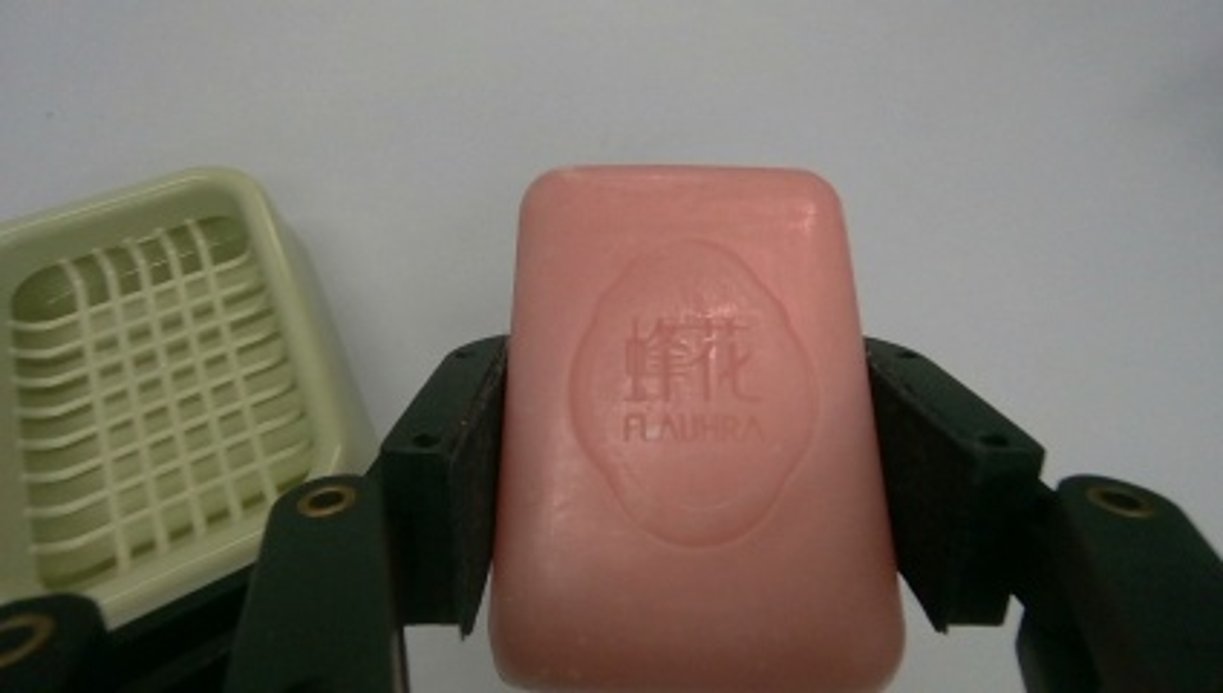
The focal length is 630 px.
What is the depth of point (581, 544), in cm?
6.9
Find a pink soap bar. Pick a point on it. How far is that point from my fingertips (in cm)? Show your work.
Where the fingertips would meet: at (665, 388), depth ≈ 11.4 cm
Pink soap bar: at (693, 567), depth ≈ 6.8 cm
Ahead = object depth − fingertip depth = 6.8 − 11.4 = -4.6 cm
Right of the fingertips ≈ -0.1 cm
Down from the fingertips ≈ 1.6 cm
Distance = √(ahead² + right² + down²) = √((-4.6)² + (-0.1)² + 1.6²) = 4.9 cm
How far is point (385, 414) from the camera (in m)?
0.19
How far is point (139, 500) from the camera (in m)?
0.16
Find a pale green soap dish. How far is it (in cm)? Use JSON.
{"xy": [180, 405], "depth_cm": 16.9}
